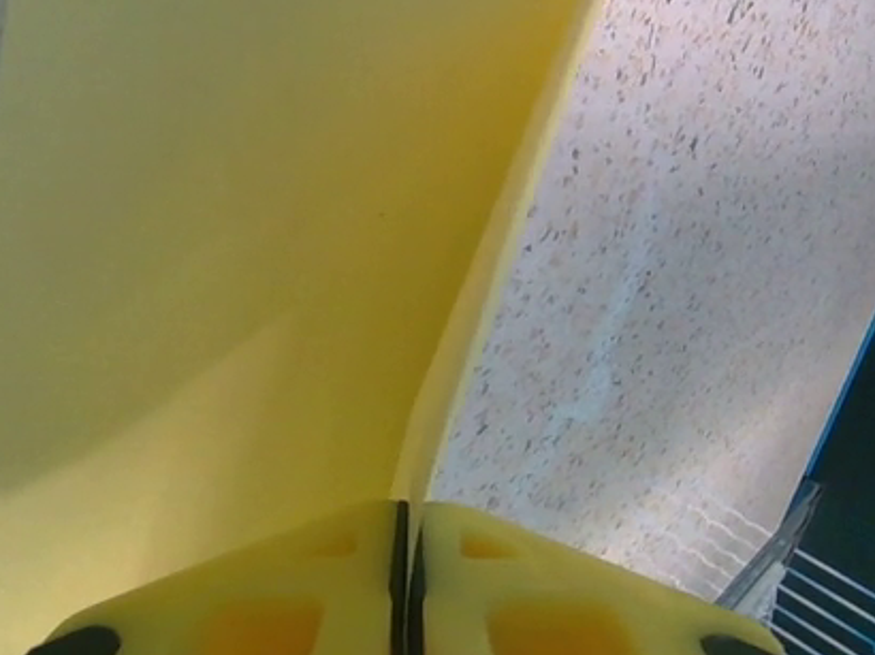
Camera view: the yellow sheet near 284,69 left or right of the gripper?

left

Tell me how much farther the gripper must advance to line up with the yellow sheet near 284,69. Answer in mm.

31

